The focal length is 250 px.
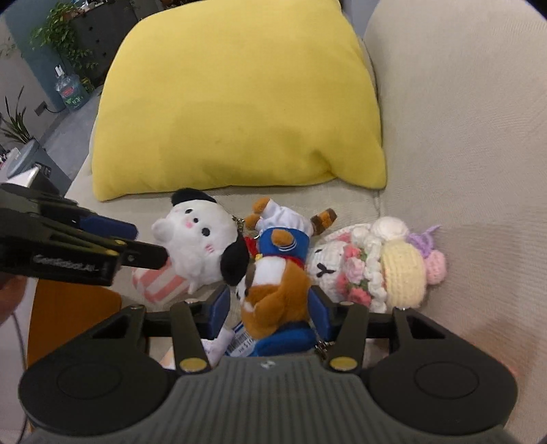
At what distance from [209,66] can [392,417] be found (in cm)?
30.1

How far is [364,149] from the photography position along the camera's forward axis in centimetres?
21.3

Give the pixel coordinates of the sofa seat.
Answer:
[461, 300]

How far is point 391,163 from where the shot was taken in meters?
0.22

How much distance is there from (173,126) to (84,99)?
10.129ft

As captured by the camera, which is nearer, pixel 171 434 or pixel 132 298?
pixel 171 434

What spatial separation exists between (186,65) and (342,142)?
7.72 inches

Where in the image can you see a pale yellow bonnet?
(404, 274)

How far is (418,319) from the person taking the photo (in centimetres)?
7.7

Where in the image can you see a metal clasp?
[238,223]

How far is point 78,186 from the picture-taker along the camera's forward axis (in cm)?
39.7

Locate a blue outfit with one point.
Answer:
[283,246]

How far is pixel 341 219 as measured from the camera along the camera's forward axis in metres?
0.25

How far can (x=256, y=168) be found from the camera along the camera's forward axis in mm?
240

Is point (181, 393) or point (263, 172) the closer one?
point (181, 393)

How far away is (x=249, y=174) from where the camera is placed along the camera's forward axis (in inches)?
9.70

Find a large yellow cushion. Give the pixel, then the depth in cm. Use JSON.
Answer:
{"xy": [238, 102], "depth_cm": 22.1}

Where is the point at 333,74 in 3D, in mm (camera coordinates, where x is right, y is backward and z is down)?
(52, -201, -151)

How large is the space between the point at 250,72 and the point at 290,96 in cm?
5.0

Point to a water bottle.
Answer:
[70,90]

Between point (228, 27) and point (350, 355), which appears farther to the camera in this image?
point (228, 27)

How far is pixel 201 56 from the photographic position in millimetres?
223

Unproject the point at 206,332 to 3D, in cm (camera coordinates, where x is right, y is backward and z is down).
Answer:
(-2.7, -9.0, 3.8)
